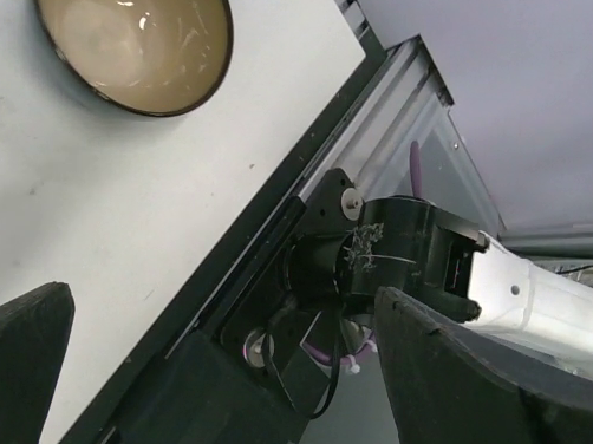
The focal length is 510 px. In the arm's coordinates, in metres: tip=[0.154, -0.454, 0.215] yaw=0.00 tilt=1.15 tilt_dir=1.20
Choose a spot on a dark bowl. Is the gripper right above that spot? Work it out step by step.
Dark bowl: pixel (132, 8)
Spot straight below the gripper: (23, 297)
Error right in the image ≈ 0.046 m
Error up in the image ≈ 0.186 m
Image right, in the arm's axes = (cos(yaw), sin(yaw)) = (cos(0.00), sin(0.00)) = (1.000, 0.000)
Image up, in the arm's axes = (-sin(yaw), cos(yaw)) = (0.000, 1.000)
Move = error right × image right + error up × image up = 0.046 × (1.000, 0.000) + 0.186 × (0.000, 1.000) = (0.046, 0.186) m
Target = tip + move = (0.154, -0.454) + (0.046, 0.186) = (0.200, -0.268) m
Distance to move = √(0.046² + 0.186²) = 0.192 m
Lined up (within 0.02 m)? 0.192 ≥ 0.02, so no
